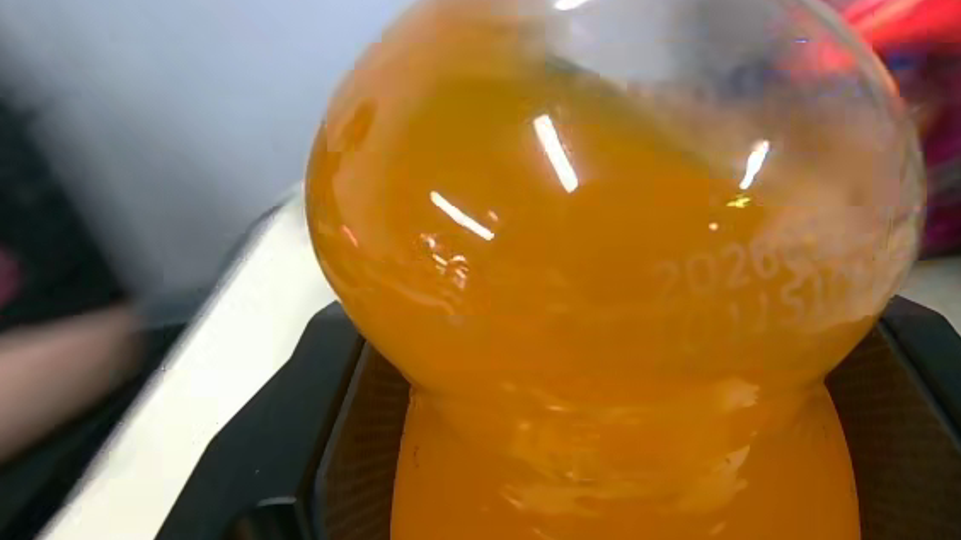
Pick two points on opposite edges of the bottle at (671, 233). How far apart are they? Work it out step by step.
True size ≈ 6.0 cm
Edge pixels: (312, 233), (919, 233)
Size in the image = 919 - 312 = 607 px
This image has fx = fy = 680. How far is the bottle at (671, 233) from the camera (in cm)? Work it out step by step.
Distance = focal length * true size / size in the image = 680 * 6.0 / 607 = 6.7 cm
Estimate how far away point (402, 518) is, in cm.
7.7
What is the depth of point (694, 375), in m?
0.06
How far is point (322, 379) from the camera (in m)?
0.07
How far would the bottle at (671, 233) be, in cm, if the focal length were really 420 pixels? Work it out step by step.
Distance = focal length * true size / size in the image = 420 * 6.0 / 607 = 4.2 cm
